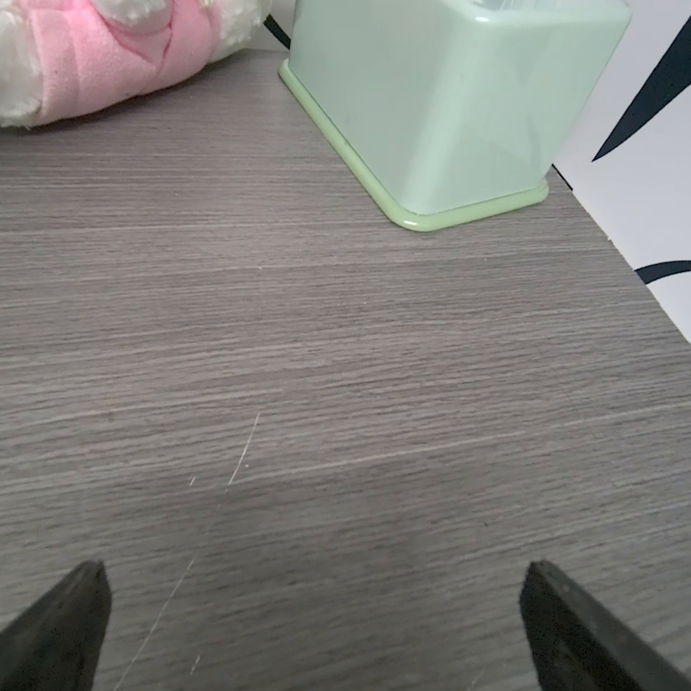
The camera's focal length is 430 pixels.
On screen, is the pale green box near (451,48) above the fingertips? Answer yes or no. yes
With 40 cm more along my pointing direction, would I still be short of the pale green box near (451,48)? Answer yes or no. no
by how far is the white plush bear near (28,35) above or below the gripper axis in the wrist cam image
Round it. up by 11 cm
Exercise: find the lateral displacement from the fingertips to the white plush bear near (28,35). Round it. left by 13 cm
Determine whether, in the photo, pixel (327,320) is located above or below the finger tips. above
